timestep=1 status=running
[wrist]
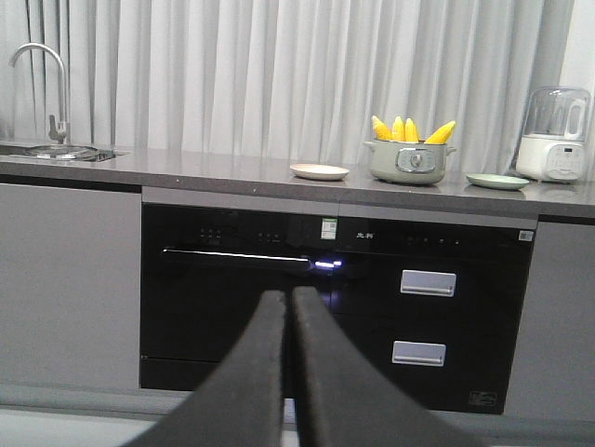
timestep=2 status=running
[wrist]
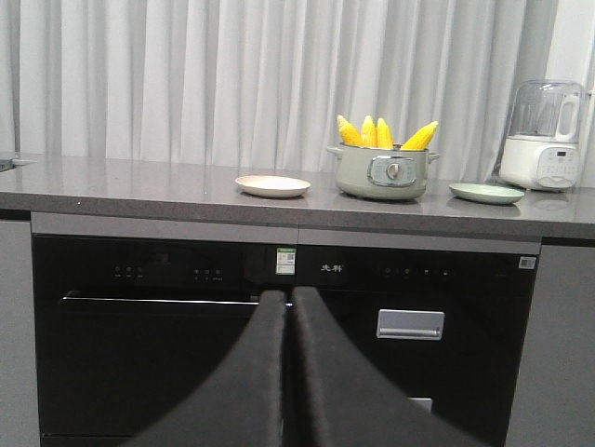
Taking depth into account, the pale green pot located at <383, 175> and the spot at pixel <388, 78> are 63 cm apart.
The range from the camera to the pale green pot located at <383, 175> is 111 cm.
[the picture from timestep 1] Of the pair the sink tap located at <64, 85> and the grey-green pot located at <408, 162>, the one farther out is the sink tap.
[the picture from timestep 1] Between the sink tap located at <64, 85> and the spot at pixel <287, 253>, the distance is 115 cm.
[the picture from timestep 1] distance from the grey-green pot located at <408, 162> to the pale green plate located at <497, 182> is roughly 32 cm
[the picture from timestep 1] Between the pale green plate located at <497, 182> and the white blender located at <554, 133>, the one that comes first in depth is the pale green plate.
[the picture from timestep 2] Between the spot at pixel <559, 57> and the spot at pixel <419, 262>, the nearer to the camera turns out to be the spot at pixel <419, 262>.
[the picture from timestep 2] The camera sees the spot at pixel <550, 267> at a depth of 111 cm.
